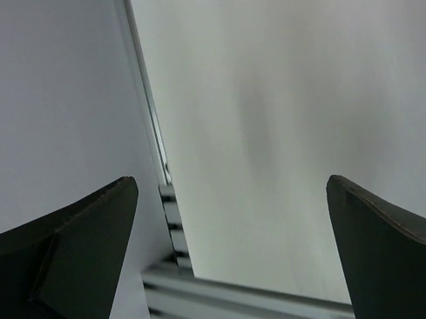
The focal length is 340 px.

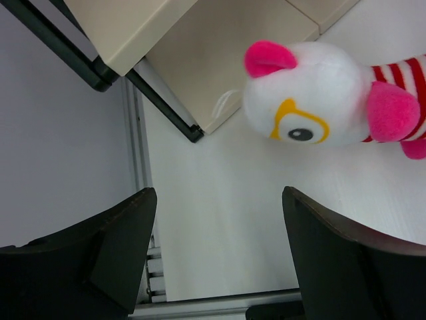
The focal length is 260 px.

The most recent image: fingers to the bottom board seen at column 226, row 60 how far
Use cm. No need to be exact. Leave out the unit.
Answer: 32
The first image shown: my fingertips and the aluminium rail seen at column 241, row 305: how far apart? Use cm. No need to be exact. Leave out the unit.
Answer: 18
